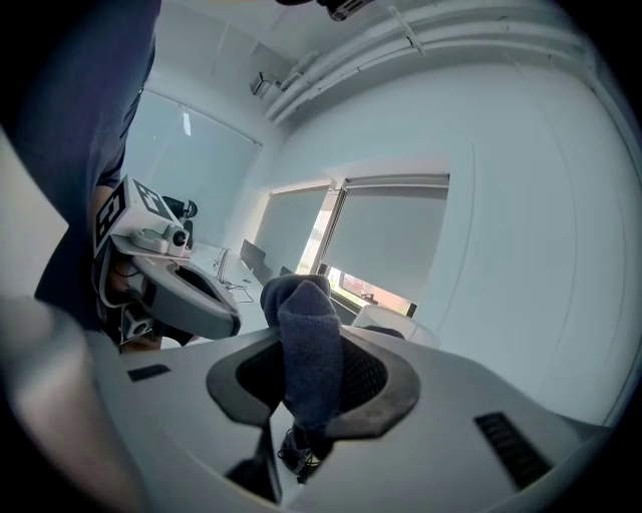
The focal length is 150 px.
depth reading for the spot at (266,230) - 6.1 feet
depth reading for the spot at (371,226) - 2.9 feet
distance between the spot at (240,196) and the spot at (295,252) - 4.4 feet
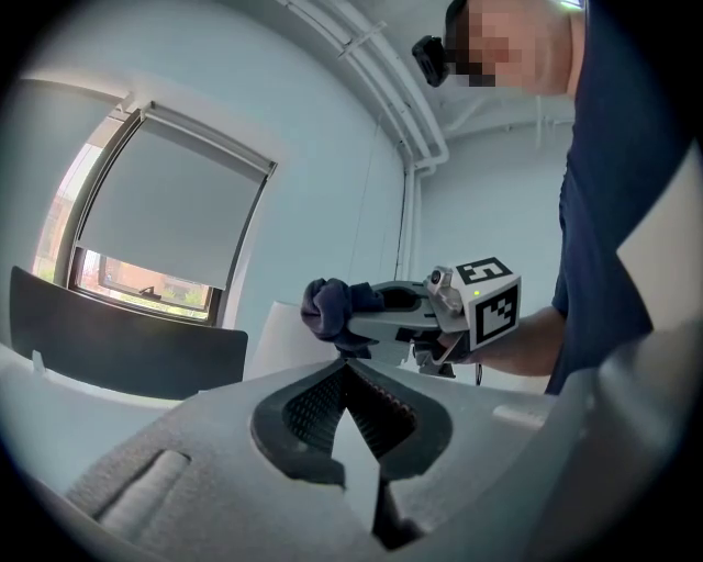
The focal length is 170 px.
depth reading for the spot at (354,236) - 3.1 feet
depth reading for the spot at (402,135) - 4.1 feet
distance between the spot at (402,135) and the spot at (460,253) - 4.0 feet
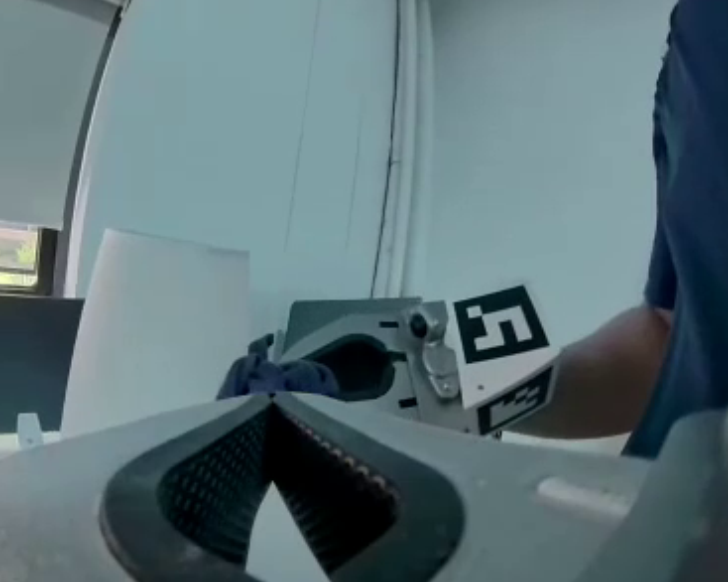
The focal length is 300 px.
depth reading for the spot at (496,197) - 4.1 feet
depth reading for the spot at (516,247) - 4.0 feet
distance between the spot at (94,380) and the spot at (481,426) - 0.8 feet
